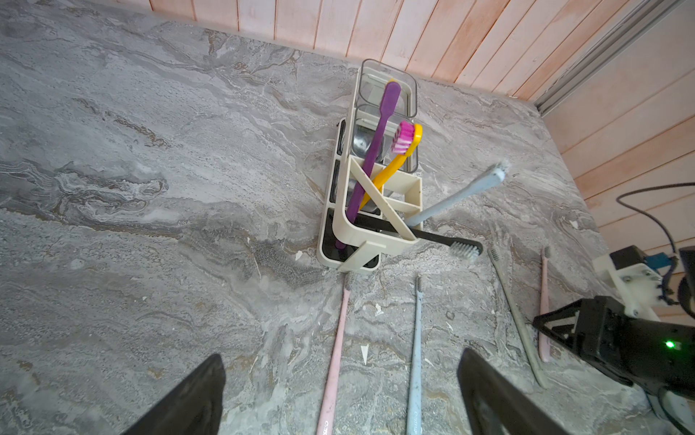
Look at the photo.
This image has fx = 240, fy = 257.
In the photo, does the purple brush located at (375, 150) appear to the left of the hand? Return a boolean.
false
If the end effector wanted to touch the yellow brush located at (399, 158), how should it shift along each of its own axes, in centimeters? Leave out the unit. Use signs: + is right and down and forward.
(+4.4, -4.5, +12.3)
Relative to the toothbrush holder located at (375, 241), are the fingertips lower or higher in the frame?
lower
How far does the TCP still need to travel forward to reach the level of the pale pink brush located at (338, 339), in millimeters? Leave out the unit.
125
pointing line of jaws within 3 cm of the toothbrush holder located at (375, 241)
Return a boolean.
false
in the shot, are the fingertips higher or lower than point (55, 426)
higher
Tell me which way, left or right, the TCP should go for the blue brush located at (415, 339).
right
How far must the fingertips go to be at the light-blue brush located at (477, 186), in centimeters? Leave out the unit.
13.8
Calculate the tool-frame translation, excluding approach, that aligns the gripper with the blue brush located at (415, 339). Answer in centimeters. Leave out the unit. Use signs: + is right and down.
(+9.0, +16.4)
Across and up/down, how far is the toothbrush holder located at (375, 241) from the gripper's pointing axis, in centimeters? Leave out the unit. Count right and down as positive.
(+3.1, +2.6)
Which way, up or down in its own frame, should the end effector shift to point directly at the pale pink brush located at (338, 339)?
down
